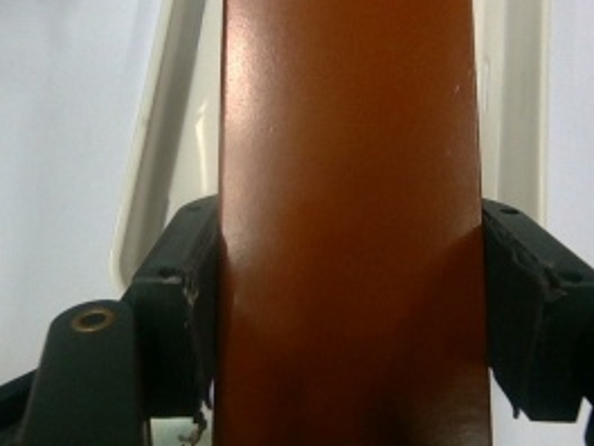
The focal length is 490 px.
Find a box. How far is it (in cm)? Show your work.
Location: (345, 111)
Edge pixels: (221, 211), (480, 211)
Apparent span = 480 - 221 = 259 px
Actual span: about 4.2 cm
Distance = focal length * actual span / apparent span = 490 * 4.2 / 259 = 7.9 cm
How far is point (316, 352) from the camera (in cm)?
7.5
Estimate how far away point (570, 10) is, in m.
0.319
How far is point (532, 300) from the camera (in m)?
0.069
